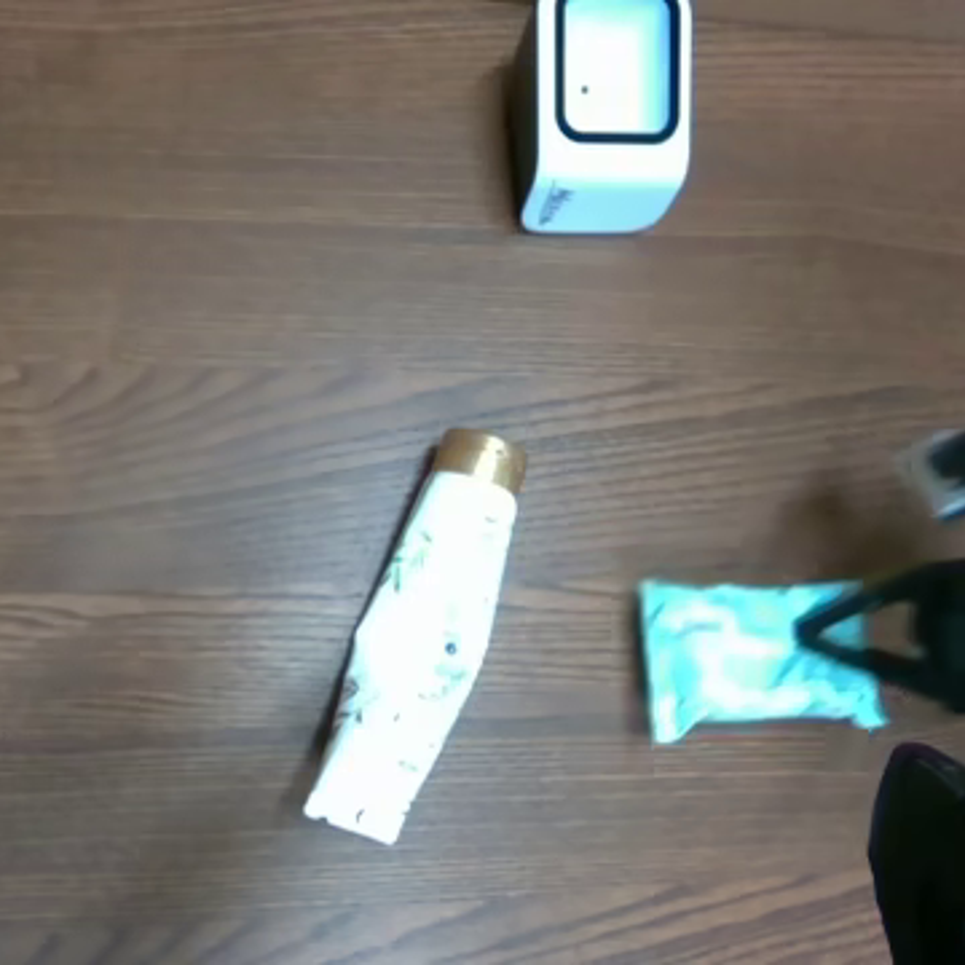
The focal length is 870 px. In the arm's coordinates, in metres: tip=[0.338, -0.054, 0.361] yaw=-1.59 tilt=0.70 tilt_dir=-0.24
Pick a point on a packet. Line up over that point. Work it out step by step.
Packet: pixel (749, 660)
Going straight down, the gripper lands at: (271, 705)
Offset right in the picture ~ 0.244 m
Offset up in the picture ~ 0.025 m
Picture right, in the arm's axes = (cos(yaw), sin(yaw)) = (cos(-1.59), sin(-1.59)) = (-0.019, -1.000)
Picture up, in the arm's axes = (-sin(yaw), cos(yaw)) = (1.000, -0.019)
Move = offset right * picture right + offset up * picture up = 0.244 * (-0.019, -1.000) + 0.025 * (1.000, -0.019) = (0.020, -0.244) m
New position = tip + move = (0.338, -0.054) + (0.020, -0.244) = (0.358, -0.298) m
Length of the move = sqrt(0.020**2 + (-0.244)**2) = 0.245 m
Lined up before the move (within 0.02 m)? 0.245 >= 0.02, so no
